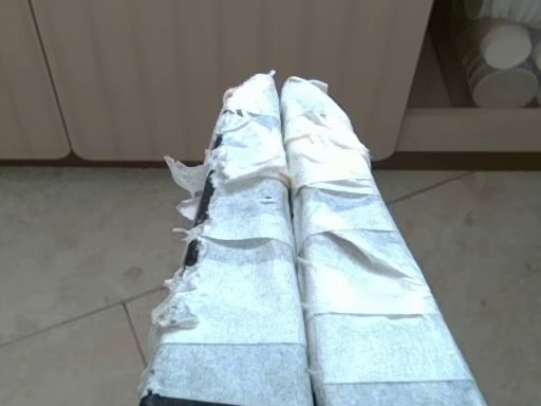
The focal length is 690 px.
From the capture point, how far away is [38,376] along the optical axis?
2.595 ft

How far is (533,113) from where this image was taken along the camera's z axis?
906mm

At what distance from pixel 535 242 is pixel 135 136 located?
53.6cm

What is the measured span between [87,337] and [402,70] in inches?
19.10

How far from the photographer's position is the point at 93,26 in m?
0.73

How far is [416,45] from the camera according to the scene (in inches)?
30.41

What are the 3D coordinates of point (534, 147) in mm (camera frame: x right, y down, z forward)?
(351, -76, 947)

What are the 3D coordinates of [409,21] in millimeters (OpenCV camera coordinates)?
(149, -196, 744)

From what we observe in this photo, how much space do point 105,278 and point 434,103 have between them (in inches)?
19.51

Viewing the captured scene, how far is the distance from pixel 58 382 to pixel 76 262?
0.16 meters

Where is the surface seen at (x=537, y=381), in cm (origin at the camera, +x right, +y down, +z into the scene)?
(29.7, 19.8, 81.5)

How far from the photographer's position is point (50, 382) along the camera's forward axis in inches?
31.03

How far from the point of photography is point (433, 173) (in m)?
0.99

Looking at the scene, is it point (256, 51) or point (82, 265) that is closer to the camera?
point (256, 51)

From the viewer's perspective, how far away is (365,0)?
2.354 ft

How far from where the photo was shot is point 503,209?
0.96 metres

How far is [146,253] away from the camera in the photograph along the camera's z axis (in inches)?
35.20

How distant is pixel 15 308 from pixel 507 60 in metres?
0.68

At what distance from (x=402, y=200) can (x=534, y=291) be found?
19.7cm
